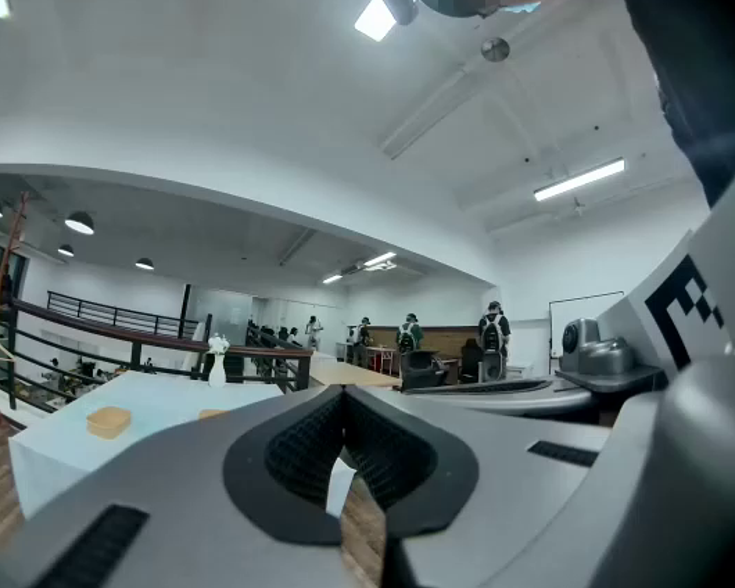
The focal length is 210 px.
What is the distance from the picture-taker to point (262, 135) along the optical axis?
5.029 feet

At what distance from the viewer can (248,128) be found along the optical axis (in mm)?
1456

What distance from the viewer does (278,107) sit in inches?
64.55

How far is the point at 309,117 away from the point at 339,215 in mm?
1285

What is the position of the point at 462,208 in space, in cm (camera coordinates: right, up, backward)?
(162.7, 141.1, -328.8)

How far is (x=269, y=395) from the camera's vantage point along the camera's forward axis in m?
1.117

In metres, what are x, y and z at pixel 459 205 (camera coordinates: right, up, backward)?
(1.580, 1.457, -3.282)

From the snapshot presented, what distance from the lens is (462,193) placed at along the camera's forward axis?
10.271 feet

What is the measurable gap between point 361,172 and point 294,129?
863mm

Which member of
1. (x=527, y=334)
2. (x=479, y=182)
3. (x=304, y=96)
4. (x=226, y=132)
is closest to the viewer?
(x=226, y=132)

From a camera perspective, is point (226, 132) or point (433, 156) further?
point (433, 156)

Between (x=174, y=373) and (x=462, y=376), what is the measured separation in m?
4.459

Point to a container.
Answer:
(108, 423)

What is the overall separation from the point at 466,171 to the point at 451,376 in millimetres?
3858

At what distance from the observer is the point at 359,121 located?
2044mm

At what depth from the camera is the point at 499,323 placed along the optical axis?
2.998m

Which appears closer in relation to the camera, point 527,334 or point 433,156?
point 433,156

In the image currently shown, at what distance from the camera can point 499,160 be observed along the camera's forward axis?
2.347m
